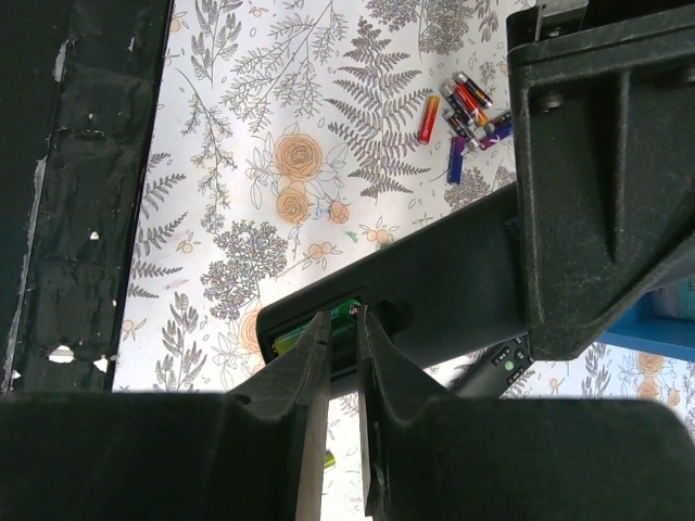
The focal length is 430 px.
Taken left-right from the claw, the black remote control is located 13.0 cm to the right.
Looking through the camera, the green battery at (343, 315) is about 15.6 cm away.
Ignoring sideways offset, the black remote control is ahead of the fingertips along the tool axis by 9.0 cm.
